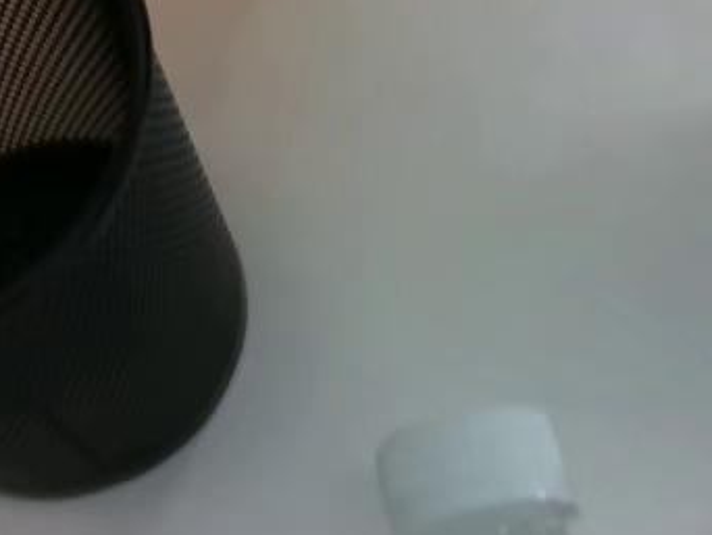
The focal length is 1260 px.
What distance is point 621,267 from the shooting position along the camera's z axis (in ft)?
0.893

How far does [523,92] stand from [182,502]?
119mm

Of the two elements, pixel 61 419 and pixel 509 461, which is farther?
pixel 509 461

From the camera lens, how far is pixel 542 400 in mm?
263

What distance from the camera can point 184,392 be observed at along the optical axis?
248 mm

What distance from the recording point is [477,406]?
0.865 feet

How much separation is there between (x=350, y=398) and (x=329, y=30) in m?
0.090

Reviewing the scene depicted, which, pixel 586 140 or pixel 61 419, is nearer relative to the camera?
pixel 61 419

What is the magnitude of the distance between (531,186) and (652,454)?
64 millimetres

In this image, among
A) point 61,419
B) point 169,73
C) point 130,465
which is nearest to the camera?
point 61,419

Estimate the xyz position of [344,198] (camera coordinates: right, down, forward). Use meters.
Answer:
(-0.003, -0.015, 0.283)

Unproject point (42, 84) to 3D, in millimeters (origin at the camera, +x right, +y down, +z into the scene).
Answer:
(-64, -37, 257)

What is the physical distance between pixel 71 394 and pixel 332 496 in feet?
0.229

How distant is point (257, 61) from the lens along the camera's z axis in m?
0.298

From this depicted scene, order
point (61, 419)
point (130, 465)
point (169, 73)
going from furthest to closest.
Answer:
point (169, 73) > point (130, 465) > point (61, 419)

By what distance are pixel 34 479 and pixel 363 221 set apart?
0.294ft

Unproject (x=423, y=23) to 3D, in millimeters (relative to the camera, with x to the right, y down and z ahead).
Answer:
(16, -57, 298)

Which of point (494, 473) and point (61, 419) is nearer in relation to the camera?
point (61, 419)

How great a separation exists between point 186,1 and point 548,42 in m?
0.087

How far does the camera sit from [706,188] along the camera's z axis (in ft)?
0.910

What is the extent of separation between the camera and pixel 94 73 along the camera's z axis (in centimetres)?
25.1

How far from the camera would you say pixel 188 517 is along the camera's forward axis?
260 millimetres

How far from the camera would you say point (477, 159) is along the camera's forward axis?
284 millimetres
